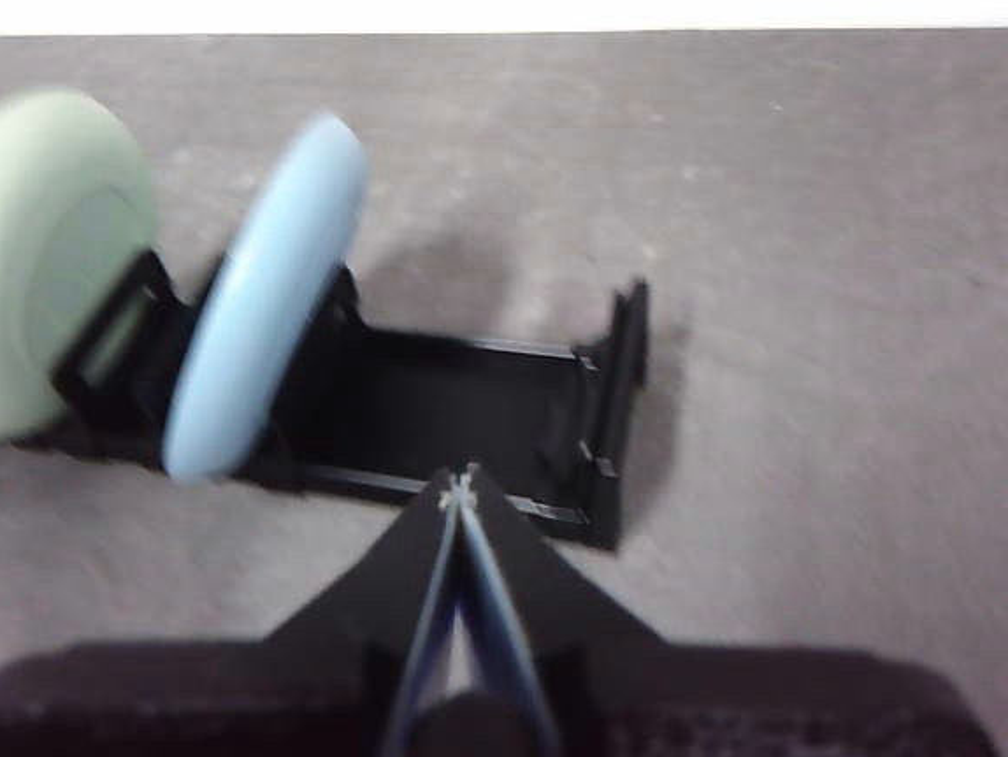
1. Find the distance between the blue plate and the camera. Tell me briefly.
Roughly 324 millimeters.
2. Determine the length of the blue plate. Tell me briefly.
About 184 millimeters, I think.
